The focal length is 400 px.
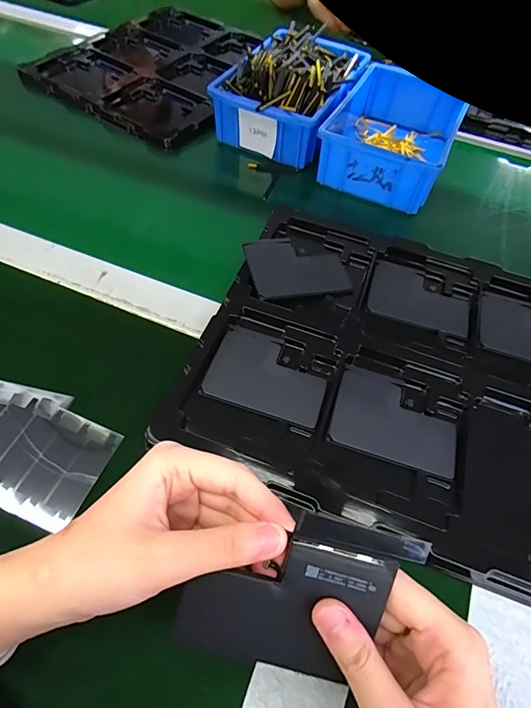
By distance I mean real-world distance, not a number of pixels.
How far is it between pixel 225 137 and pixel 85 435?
411mm

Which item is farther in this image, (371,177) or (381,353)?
(371,177)

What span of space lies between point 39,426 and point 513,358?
0.38 metres

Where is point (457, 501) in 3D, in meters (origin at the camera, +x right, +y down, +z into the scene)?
(0.126, 0.097, 0.266)

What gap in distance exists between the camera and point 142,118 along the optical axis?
577mm

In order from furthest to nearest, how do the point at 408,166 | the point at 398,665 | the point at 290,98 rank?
the point at 290,98 > the point at 408,166 > the point at 398,665

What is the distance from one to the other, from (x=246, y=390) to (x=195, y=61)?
0.59 meters

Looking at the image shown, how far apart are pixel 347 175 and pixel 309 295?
0.19 metres

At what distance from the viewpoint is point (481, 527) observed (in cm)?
25.9

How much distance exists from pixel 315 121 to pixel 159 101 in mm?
274

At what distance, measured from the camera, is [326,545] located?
0.599ft

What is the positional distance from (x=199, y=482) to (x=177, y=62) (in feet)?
2.23

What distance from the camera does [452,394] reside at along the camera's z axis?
12.35 inches

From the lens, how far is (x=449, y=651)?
169mm

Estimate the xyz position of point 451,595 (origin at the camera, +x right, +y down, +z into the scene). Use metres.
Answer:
(0.117, 0.152, 0.254)

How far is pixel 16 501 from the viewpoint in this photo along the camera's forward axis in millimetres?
265

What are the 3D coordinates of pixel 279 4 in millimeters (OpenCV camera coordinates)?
(27, -668, 773)

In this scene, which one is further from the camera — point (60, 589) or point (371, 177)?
point (371, 177)

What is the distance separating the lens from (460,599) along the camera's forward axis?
25.3cm

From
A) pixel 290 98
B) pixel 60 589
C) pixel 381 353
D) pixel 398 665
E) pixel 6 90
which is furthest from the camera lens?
pixel 6 90

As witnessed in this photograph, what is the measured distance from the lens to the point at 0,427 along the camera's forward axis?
289 millimetres

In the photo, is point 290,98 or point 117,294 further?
point 290,98

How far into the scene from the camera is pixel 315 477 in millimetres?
265
